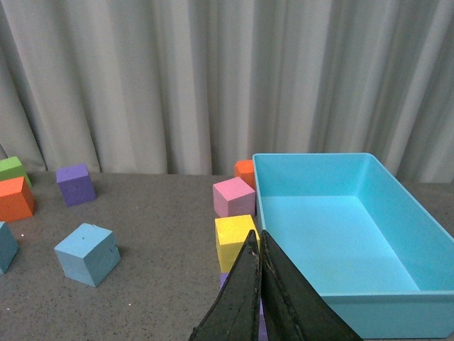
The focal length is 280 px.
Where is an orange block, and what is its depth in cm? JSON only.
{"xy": [16, 197], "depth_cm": 53.8}
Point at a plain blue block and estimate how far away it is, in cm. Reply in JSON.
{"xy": [87, 253], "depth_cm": 39.6}
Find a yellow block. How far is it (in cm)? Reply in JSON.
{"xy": [232, 229], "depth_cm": 43.5}
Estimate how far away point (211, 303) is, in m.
0.394
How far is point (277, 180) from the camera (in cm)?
60.5
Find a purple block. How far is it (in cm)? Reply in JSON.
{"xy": [74, 182], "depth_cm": 57.8}
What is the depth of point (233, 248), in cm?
41.6
